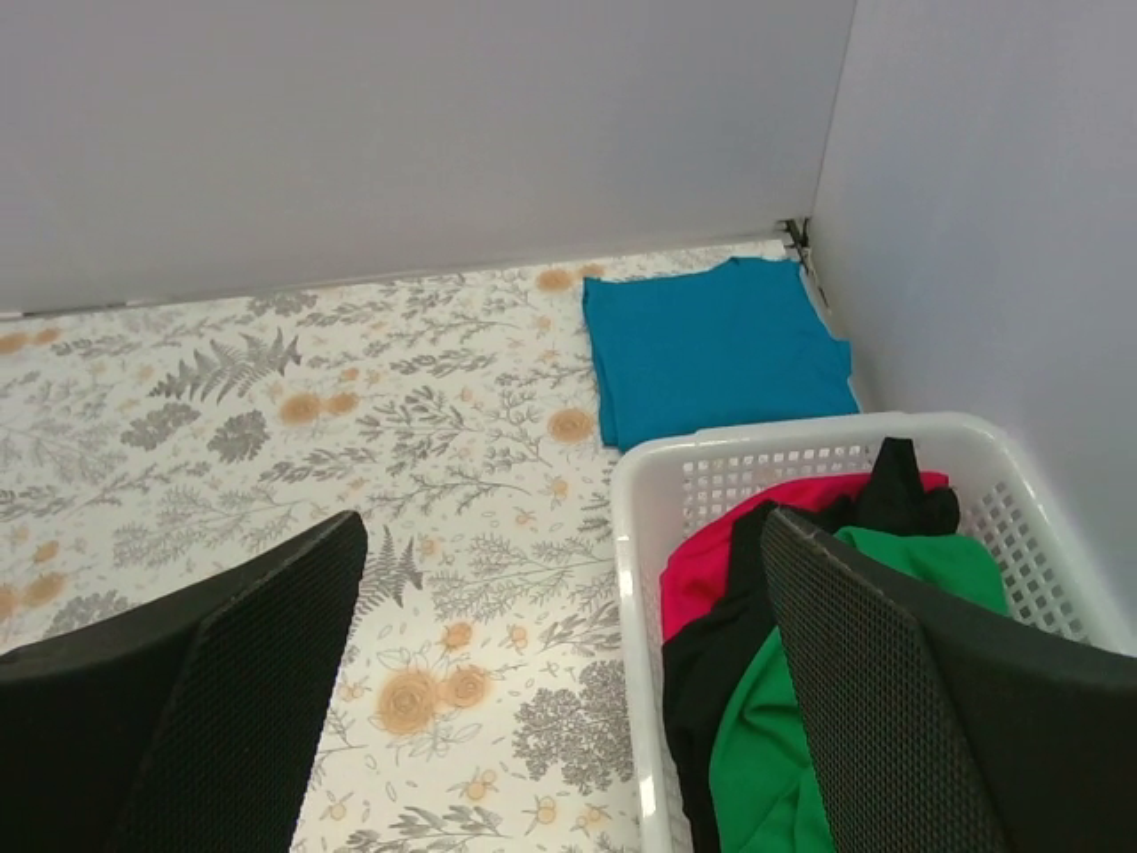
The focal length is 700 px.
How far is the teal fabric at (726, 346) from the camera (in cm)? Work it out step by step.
True span ≈ 21.3 cm
Opposite edges: (595, 366), (827, 332)
Span in the image = √((827 - 595)² + (366 - 332)²) = 234 px
Distance = focal length · true span / span in the image = 700 · 21.3 / 234 = 63.7 cm
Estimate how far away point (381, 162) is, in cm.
69.9
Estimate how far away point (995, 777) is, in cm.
6.8
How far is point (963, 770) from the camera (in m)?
0.074
